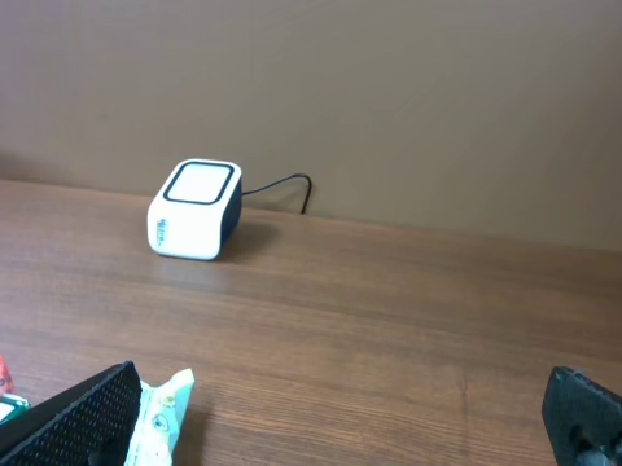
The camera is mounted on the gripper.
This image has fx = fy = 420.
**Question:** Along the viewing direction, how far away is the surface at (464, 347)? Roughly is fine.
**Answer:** 38 centimetres

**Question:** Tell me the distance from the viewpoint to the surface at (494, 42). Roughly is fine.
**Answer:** 50 centimetres

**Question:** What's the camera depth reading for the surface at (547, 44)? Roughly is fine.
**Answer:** 49 centimetres

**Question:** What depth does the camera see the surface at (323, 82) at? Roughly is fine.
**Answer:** 56 centimetres

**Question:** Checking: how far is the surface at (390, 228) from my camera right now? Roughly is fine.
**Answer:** 62 centimetres

